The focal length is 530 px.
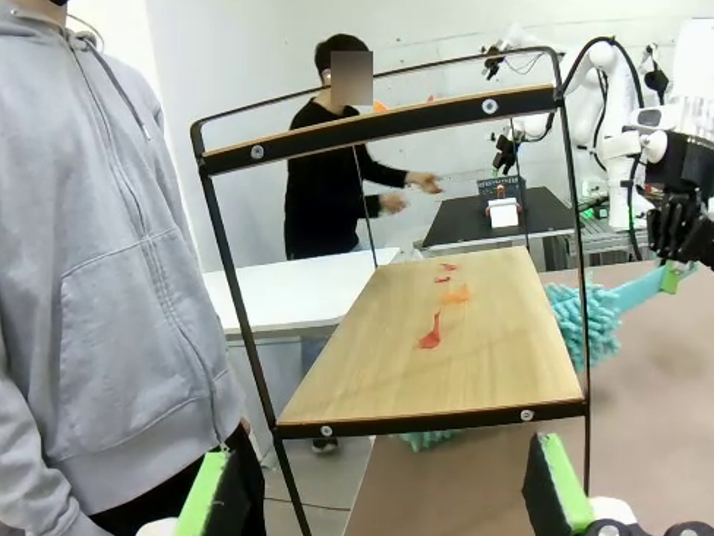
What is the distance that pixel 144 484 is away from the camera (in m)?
0.505

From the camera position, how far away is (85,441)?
458 mm

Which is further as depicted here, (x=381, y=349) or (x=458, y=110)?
(x=381, y=349)

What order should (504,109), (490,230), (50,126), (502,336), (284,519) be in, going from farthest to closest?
(490,230), (284,519), (50,126), (502,336), (504,109)

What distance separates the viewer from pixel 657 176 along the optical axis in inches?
21.42

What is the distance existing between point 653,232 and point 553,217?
1.475 m

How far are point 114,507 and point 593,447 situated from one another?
1.665 feet

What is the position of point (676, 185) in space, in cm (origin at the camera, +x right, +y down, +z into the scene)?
(36.0, -9.7, 52.1)

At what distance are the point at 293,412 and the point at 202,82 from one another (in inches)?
83.64

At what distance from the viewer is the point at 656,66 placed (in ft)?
6.627

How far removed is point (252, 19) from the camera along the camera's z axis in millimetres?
2750

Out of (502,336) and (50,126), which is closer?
(502,336)

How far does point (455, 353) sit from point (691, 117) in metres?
0.410

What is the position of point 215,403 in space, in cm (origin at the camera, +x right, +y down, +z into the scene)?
(-17.1, 16.3, 61.2)

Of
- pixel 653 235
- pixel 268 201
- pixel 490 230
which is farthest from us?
pixel 268 201

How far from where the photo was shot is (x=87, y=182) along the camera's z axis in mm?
482

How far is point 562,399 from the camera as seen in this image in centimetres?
29.6

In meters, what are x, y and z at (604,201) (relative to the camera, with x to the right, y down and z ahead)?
(1.140, -0.316, 2.259)

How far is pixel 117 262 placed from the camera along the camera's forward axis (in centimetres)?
50.8

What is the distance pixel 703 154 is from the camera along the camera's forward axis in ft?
1.656

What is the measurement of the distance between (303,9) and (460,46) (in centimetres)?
107.7

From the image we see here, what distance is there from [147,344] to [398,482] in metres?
0.297

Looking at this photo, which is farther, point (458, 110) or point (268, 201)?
point (268, 201)
